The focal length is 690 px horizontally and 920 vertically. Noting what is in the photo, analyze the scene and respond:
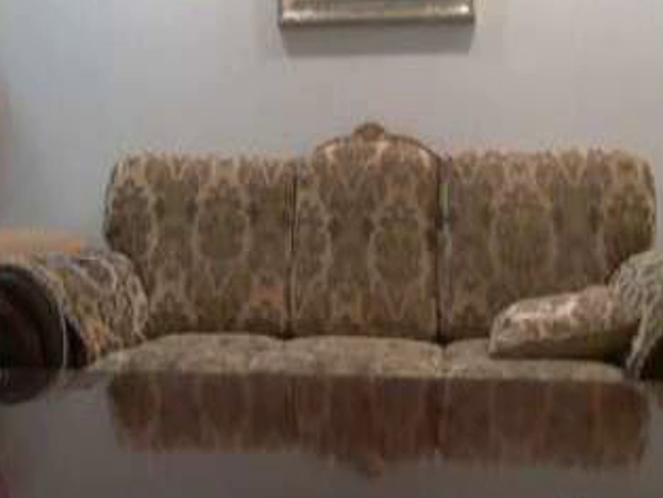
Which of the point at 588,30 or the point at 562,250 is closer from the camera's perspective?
the point at 562,250

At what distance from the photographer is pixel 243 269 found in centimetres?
252.3

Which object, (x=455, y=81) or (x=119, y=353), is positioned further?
(x=455, y=81)

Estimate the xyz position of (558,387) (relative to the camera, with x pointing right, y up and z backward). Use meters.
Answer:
(0.463, -0.211, -1.375)

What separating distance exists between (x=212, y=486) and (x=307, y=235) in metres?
1.643

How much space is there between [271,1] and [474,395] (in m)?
1.870

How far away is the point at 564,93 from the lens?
8.773 feet

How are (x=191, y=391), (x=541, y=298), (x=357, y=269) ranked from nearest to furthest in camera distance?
(x=191, y=391), (x=541, y=298), (x=357, y=269)

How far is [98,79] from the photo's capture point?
295.8cm

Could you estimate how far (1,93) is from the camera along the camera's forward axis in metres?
3.023

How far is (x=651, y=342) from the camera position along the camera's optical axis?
1.749m

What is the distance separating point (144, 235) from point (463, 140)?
4.143 feet

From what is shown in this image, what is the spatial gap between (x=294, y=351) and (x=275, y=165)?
74.5cm

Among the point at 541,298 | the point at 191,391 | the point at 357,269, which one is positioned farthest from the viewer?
the point at 357,269

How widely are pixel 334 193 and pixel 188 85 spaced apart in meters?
0.795

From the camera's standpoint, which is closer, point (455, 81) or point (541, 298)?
point (541, 298)

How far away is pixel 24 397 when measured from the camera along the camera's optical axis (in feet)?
4.465

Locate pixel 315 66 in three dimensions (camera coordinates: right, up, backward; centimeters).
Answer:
(-6.2, 55.3, -282.1)

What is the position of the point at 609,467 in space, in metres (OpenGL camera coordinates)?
(0.396, -0.233, -0.952)

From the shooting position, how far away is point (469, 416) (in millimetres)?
1187

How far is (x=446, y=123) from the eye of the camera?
9.013ft

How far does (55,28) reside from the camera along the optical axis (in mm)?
2980

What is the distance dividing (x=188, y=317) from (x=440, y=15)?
51.22 inches
